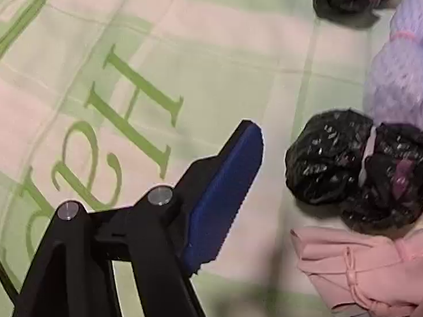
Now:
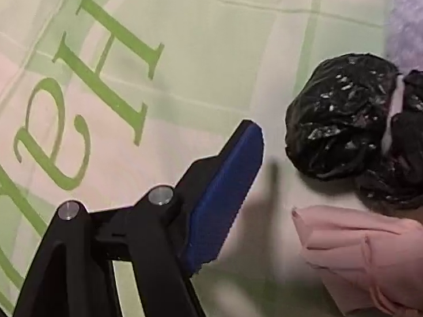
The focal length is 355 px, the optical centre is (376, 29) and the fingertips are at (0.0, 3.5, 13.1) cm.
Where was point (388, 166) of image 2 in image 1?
[363, 195]
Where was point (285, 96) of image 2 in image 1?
[284, 142]
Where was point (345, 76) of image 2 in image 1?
[331, 127]
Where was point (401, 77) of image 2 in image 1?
[374, 128]
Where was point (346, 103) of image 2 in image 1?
[331, 148]
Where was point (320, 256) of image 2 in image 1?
[312, 265]
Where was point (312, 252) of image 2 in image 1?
[305, 262]
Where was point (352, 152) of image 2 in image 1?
[336, 184]
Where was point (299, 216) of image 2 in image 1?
[296, 234]
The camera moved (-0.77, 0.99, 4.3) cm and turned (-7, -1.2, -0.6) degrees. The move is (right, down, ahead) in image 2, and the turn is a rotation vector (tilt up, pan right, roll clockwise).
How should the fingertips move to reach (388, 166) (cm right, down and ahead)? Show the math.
In image 1: (363, 195)
Lens distortion: too large to triangulate
Depth by eye: about 12.0 cm
Right of the camera: about 0.4 cm
Down from the camera: about 4.9 cm
Offset = (right, down, depth) - fingertips = (0.4, 4.9, 12.0) - (0.0, 3.5, 13.1) = (0.4, 1.4, -1.1) cm
Between the fingers? maybe
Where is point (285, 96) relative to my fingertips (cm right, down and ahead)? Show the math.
In image 1: (284, 142)
Lens distortion: too large to triangulate
Depth by eye: about 16.6 cm
Right of the camera: about -4.4 cm
Down from the camera: about 3.2 cm
Offset = (right, down, depth) - fingertips = (-4.4, 3.2, 16.6) - (0.0, 3.5, 13.1) = (-4.4, -0.3, 3.5) cm
Between the fingers? no
